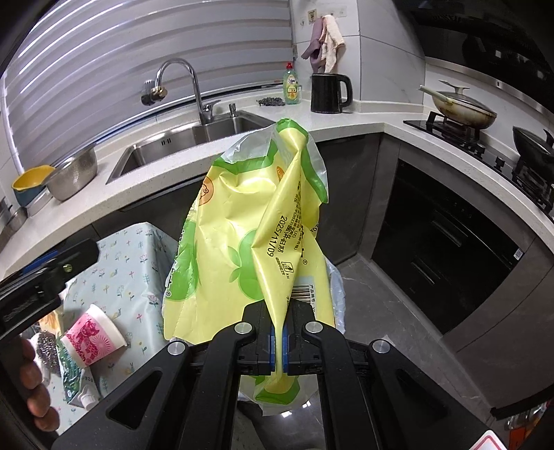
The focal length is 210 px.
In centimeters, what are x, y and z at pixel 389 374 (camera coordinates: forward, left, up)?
(5.0, -3.5, -4.4)

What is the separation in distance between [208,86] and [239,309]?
1095 mm

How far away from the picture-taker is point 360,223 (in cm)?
99.0

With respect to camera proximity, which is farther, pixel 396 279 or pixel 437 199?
pixel 396 279

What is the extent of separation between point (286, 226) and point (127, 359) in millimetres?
283

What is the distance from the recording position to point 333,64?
67.1cm

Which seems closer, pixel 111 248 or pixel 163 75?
pixel 111 248

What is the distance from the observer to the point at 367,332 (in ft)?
2.874

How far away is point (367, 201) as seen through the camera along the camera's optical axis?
0.912 meters

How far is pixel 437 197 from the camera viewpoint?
23.29 inches

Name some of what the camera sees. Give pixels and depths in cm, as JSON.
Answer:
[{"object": "yellow wrapper", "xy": [242, 235], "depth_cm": 12.3}]

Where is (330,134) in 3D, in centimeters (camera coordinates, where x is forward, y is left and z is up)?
(59.2, -16.0, 29.8)

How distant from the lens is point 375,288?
1.041 metres

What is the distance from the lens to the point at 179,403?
4.5 cm

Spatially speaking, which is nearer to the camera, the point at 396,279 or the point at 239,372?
the point at 239,372

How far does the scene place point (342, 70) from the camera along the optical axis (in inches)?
26.98

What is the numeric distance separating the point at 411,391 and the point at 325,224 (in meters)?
0.838

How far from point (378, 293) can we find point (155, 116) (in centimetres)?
143.1
